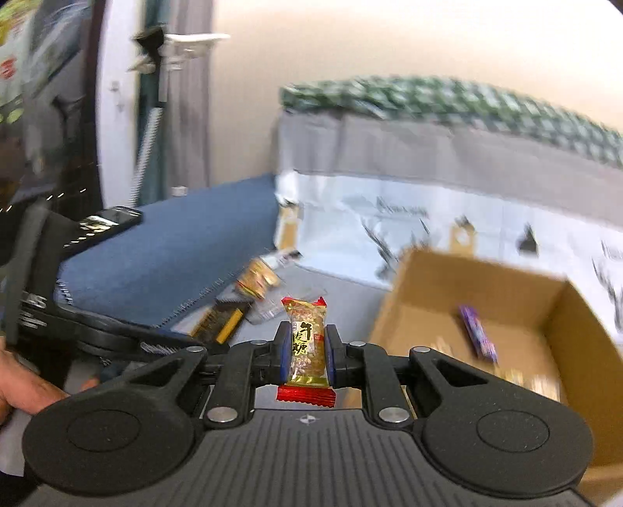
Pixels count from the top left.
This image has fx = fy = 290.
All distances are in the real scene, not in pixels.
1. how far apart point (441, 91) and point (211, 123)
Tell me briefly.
About 34.2 inches, straight-line.
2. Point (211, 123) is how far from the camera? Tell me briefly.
It's roughly 41.1 inches from the lens.
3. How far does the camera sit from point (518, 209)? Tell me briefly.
Somewhere near 21.5 inches.
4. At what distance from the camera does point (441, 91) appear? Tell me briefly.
Estimated at 23.5 inches.
